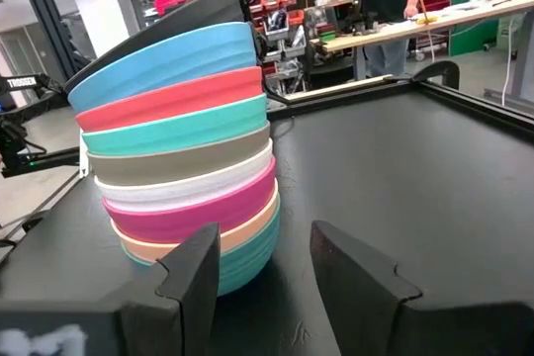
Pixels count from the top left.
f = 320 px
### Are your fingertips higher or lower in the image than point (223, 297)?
higher

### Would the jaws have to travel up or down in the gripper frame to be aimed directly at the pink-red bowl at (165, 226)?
down

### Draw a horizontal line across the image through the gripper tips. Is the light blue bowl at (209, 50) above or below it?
above

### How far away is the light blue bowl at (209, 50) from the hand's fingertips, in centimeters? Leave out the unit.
12.6

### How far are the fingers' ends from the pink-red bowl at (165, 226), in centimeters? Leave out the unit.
11.9

